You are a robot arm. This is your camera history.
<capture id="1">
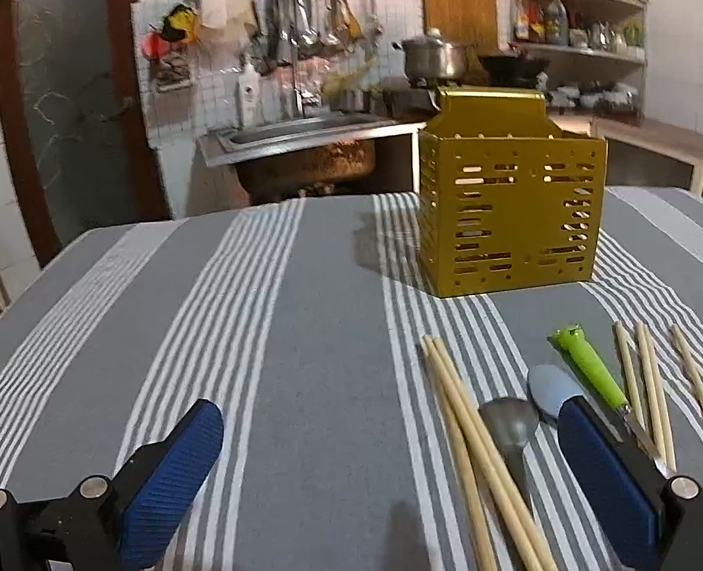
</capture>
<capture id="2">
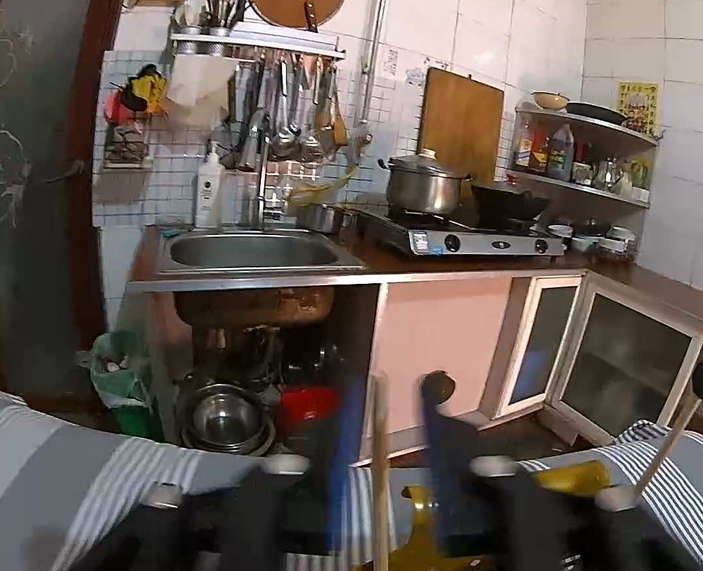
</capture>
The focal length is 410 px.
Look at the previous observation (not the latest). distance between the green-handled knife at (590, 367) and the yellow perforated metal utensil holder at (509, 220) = 13.2 cm
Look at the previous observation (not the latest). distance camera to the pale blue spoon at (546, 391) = 21.9 cm
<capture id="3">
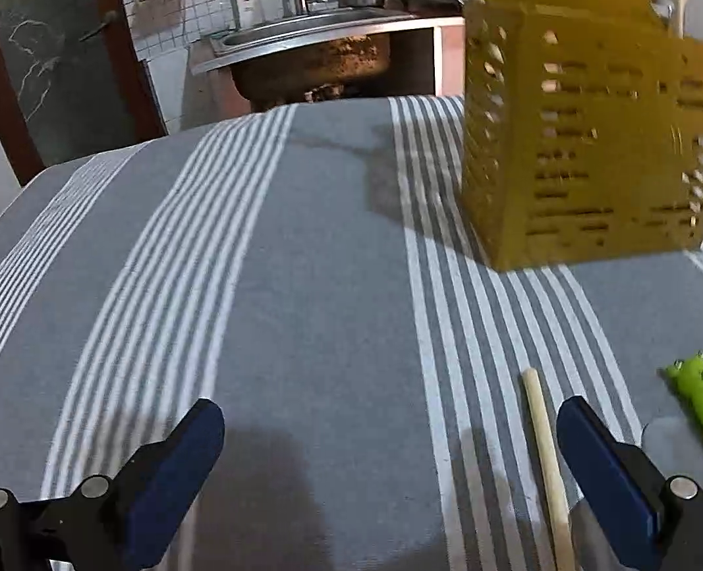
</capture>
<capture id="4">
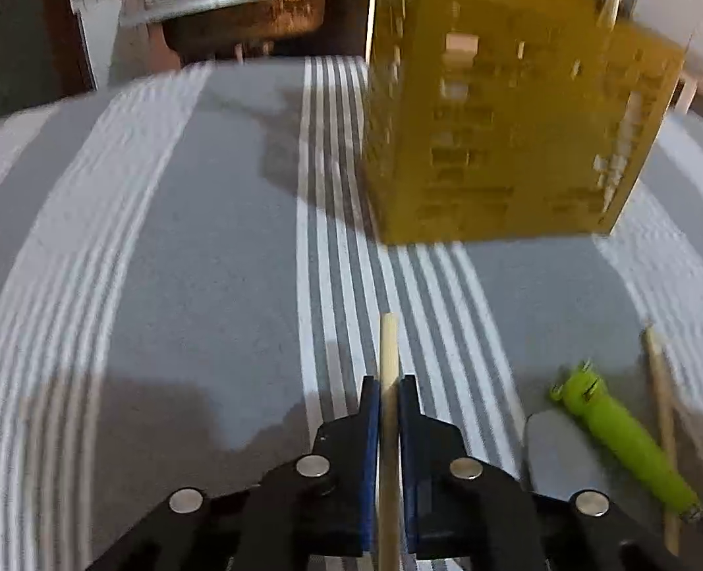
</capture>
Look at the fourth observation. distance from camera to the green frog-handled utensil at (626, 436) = 12.9 cm
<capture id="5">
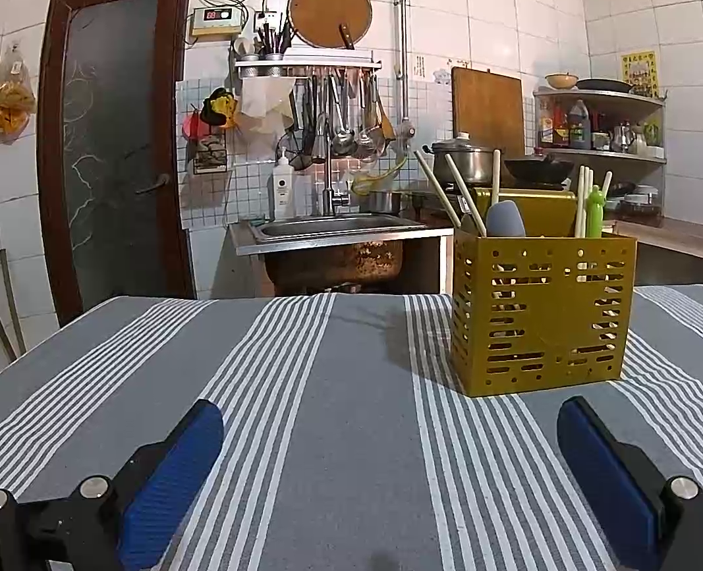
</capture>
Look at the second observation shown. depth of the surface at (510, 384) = 143.0 cm
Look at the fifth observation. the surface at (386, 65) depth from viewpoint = 159.7 cm
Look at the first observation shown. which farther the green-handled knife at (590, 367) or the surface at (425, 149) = The surface at (425, 149)
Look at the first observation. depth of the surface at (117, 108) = 126.8 cm
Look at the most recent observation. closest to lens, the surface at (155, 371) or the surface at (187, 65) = The surface at (155, 371)
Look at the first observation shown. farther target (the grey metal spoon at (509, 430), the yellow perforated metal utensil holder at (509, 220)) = The yellow perforated metal utensil holder
